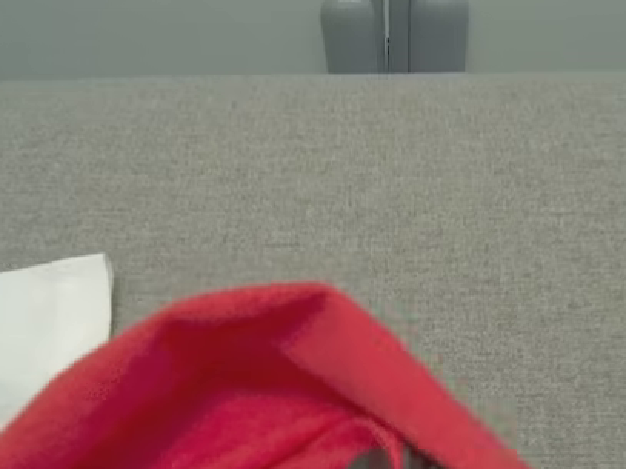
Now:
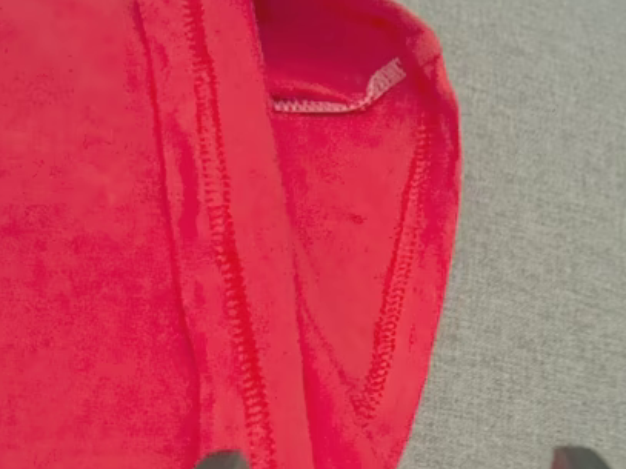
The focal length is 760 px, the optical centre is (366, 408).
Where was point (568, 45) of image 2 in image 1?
out of view
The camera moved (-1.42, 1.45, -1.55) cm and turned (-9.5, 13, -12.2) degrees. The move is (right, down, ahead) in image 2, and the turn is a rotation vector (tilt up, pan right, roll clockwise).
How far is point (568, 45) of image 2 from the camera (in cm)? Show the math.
In image 1: out of view, so can't triangulate
Depth ≈ 29.2 cm
